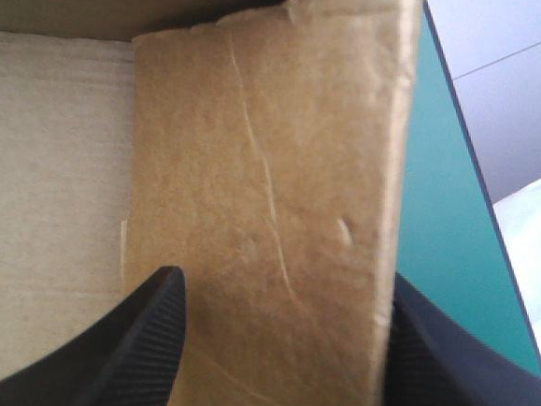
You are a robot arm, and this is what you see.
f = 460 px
The camera is separated from the spot at pixel (511, 399) by 0.068 metres.
Between the spot at pixel (422, 197) and the spot at pixel (401, 283), the one lying at greater depth is the spot at pixel (422, 197).
Looking at the spot at pixel (483, 353) and the spot at pixel (60, 198), what sits nearer the lens is the spot at pixel (483, 353).
A string stretched from the spot at pixel (401, 283) to the spot at pixel (60, 198) would measure 0.128 metres.
